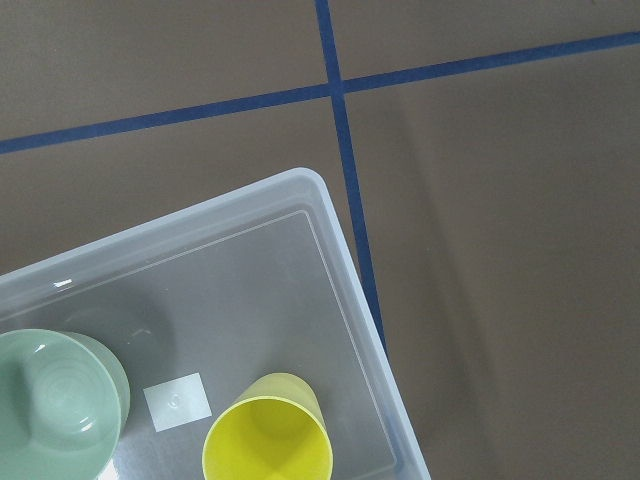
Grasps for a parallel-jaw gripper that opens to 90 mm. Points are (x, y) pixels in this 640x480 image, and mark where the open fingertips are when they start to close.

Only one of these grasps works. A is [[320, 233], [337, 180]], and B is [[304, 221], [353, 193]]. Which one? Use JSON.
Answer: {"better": "B", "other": "slips"}

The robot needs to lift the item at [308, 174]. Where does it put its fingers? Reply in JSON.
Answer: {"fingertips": [[309, 216], [347, 198]]}

